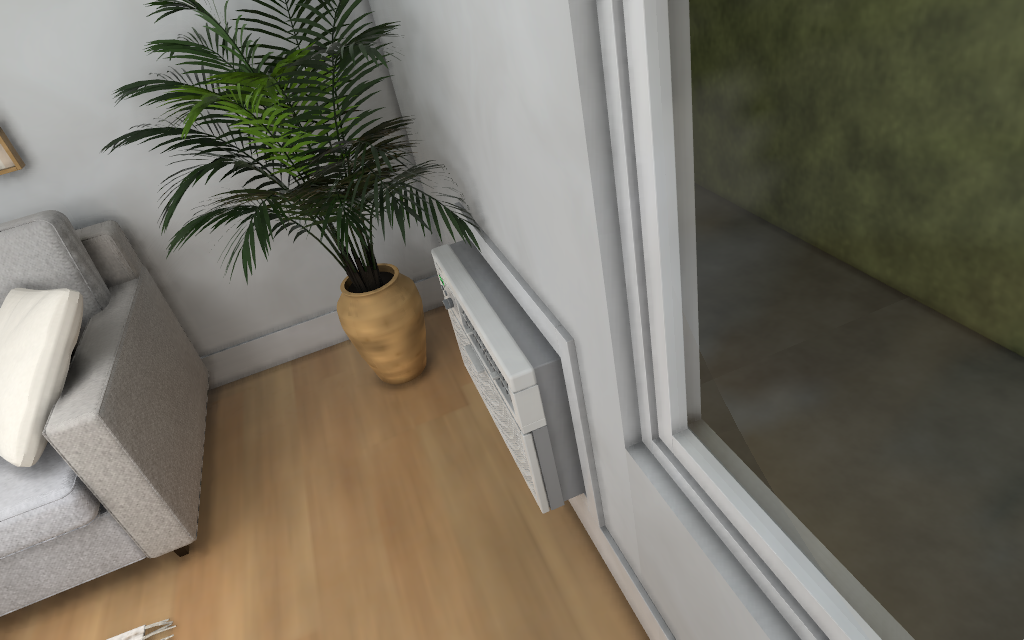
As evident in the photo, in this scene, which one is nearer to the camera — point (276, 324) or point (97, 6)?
point (97, 6)

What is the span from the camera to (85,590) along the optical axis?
180.5 centimetres

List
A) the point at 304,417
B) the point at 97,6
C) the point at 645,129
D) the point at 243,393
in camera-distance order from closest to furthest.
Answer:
the point at 645,129
the point at 97,6
the point at 304,417
the point at 243,393

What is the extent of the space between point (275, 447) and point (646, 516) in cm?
146.2

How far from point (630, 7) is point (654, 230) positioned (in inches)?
10.29

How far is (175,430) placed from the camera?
188.3cm

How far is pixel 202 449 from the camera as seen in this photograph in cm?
205.1

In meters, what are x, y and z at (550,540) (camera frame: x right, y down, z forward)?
(0.100, 0.574, 1.647)

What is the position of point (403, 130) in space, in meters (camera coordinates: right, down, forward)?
(-0.393, -0.687, 2.294)

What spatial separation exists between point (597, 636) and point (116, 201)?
6.464 feet

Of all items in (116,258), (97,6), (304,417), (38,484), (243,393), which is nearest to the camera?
(38,484)

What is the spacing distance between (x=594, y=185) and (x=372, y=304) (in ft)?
4.504

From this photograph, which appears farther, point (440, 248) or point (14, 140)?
point (14, 140)

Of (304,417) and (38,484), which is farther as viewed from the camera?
(304,417)

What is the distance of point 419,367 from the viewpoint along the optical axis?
2.294m

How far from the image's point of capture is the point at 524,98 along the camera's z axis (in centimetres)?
95.8

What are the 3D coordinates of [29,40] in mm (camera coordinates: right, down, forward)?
(-1378, -798, 1809)

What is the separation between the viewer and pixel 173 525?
1697 millimetres

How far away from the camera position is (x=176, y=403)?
1979mm

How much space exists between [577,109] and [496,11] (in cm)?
27.0

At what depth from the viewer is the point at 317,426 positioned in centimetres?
220.1

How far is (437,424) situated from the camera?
6.863 feet

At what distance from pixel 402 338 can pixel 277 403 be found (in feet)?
1.945
